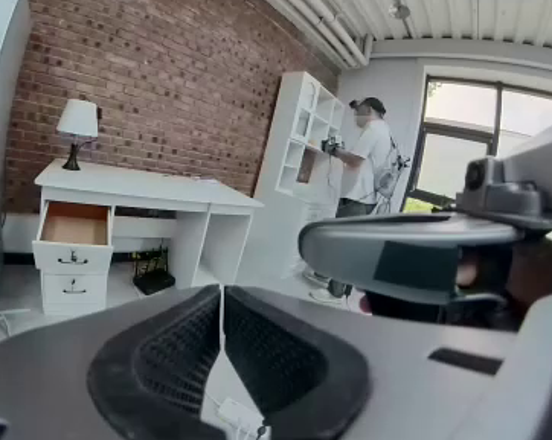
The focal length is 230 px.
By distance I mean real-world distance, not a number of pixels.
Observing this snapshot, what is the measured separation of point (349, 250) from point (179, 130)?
1787 millimetres

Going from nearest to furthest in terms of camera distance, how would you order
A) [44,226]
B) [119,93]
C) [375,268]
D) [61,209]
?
[375,268]
[44,226]
[61,209]
[119,93]

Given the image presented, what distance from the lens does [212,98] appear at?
1.677 m

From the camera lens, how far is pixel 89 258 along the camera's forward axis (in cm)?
72.7

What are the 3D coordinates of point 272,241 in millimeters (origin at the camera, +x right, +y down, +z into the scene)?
(-34, 208, 2282)

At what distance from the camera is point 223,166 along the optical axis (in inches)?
80.45

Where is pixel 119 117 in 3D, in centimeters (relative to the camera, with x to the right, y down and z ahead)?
(-102.0, -65.4, 118.6)

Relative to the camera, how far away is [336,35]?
2236mm

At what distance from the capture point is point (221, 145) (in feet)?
6.347

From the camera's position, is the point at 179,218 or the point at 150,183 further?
the point at 179,218

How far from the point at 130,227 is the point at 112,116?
0.774 metres

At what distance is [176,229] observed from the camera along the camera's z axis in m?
1.568

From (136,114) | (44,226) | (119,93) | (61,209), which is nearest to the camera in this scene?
(44,226)

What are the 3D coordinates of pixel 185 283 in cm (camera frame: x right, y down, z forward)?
(-58.4, 44.7, 146.9)

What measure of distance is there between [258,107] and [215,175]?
0.822m

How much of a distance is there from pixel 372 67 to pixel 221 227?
301.0cm

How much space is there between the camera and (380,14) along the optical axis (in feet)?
6.667

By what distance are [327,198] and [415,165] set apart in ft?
4.338

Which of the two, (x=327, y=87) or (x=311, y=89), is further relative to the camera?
(x=327, y=87)

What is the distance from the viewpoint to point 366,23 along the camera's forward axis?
2.263 m

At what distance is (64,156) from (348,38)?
2962 mm

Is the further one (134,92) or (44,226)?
(134,92)

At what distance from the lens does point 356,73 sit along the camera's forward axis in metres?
2.923
